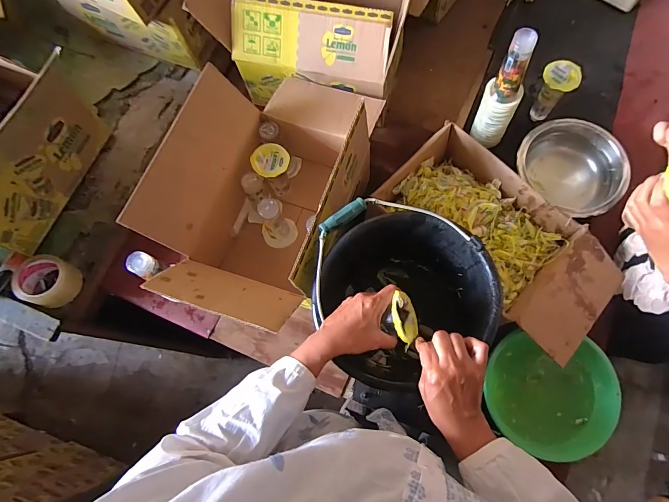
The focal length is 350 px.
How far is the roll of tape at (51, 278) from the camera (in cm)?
72.9
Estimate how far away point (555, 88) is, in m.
0.771
